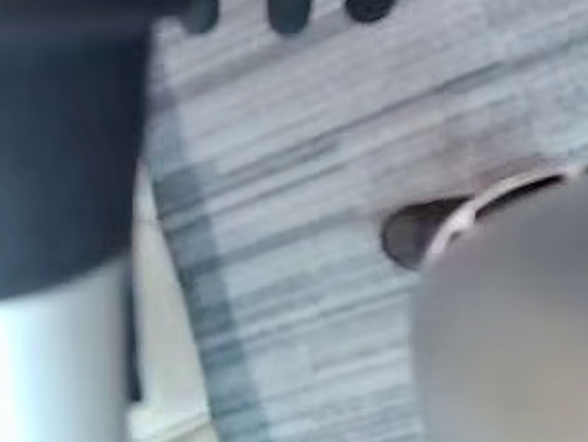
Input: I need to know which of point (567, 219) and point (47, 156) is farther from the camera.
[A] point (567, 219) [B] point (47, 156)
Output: A
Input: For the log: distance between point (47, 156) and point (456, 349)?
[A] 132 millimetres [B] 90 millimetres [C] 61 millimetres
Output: A
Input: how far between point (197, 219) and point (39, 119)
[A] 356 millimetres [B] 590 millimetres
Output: B
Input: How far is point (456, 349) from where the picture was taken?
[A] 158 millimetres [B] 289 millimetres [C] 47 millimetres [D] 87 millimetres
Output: A
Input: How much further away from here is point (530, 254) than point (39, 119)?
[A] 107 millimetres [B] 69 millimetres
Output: A
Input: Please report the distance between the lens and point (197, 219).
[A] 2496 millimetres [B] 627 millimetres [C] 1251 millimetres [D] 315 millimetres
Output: B
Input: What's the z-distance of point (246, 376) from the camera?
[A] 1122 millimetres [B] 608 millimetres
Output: B
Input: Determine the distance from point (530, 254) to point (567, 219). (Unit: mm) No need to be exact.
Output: 12 millimetres
